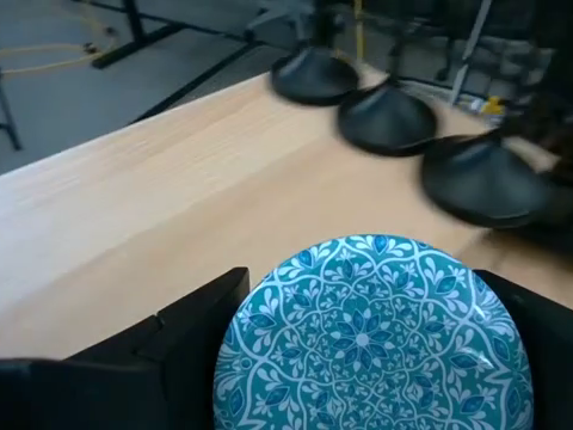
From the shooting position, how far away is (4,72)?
2408 millimetres

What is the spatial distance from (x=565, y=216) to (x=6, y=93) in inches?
105.98

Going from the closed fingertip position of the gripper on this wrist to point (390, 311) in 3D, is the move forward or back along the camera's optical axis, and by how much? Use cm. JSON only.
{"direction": "back", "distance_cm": 3.0}

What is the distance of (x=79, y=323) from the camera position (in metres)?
0.157

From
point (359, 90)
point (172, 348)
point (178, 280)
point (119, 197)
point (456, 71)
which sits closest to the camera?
point (172, 348)

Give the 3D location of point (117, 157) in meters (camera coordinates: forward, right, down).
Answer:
(0.228, -0.095, -0.033)

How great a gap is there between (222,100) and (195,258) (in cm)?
13.3

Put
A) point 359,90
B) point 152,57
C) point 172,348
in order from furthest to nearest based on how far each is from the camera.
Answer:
point 152,57 > point 359,90 > point 172,348

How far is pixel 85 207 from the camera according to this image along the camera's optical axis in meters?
0.202

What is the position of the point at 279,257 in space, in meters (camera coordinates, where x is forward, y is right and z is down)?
(0.174, -0.002, 0.019)

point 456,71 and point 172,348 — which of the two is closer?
point 172,348

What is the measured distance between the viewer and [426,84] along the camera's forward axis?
216.3 cm

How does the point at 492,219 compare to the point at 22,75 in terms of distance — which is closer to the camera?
the point at 492,219

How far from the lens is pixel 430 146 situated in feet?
0.709

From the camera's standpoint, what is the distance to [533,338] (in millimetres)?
71

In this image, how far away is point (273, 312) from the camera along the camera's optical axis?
7.9cm

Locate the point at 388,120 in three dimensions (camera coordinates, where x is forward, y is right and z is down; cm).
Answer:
(22.1, 6.0, -5.5)

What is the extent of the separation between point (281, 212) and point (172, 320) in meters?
0.123

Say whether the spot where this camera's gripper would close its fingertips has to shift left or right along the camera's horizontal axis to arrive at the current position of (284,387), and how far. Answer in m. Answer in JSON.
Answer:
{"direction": "left", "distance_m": 0.021}

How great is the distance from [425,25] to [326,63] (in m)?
2.811

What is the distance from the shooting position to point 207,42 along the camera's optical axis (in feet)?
8.725

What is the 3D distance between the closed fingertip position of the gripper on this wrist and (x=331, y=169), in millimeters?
115

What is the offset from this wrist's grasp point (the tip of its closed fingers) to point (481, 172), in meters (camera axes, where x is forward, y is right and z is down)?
(0.075, 0.076, -0.041)

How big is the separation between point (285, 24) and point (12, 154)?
183.2 cm

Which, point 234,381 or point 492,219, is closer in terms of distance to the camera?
point 234,381

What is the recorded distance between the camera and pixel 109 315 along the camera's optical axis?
15.8cm

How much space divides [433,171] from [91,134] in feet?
6.823
